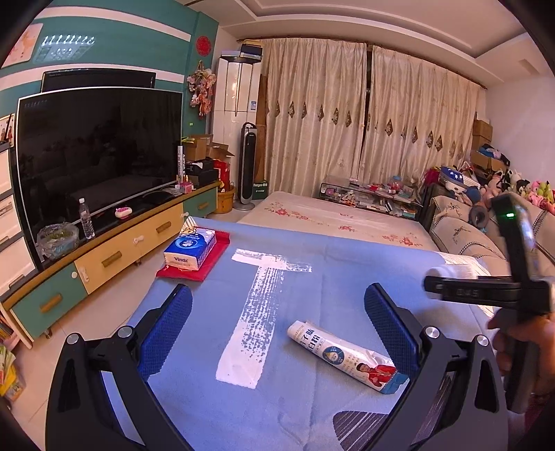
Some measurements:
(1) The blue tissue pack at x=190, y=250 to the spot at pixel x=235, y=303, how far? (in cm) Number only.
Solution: 9.4
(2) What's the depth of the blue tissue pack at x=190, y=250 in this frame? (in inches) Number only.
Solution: 10.6
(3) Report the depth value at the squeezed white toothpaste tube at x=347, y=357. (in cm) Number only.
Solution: 15.2
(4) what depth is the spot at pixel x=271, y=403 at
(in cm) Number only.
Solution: 13.1
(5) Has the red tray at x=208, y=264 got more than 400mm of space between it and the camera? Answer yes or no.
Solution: No
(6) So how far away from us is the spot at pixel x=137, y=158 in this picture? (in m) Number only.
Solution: 1.331
